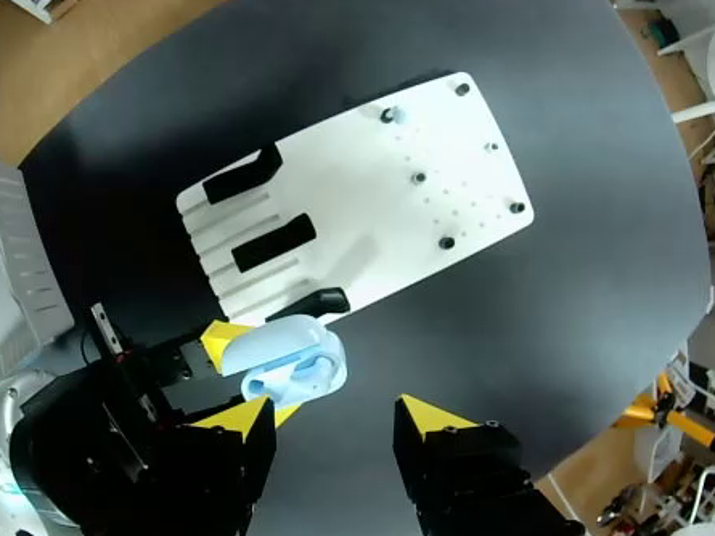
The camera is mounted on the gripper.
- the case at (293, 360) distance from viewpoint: 13.7 centimetres
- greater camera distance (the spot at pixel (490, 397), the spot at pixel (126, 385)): the spot at pixel (490, 397)
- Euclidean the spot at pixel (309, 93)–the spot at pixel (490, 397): 34.4 centimetres
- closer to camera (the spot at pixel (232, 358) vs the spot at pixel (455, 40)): the spot at pixel (232, 358)
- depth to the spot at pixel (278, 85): 27.3 centimetres
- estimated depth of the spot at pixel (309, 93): 27.6 centimetres
